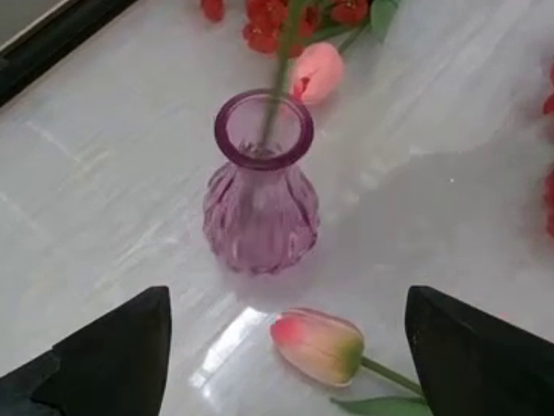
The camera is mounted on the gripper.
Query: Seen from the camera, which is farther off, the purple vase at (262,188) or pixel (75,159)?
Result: Pixel (75,159)
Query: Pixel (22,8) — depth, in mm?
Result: 1433 millimetres
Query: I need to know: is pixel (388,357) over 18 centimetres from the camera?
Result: Yes
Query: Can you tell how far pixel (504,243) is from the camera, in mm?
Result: 286 millimetres
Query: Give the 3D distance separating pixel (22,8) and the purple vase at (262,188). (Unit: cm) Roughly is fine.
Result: 156 centimetres
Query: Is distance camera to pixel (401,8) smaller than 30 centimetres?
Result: No
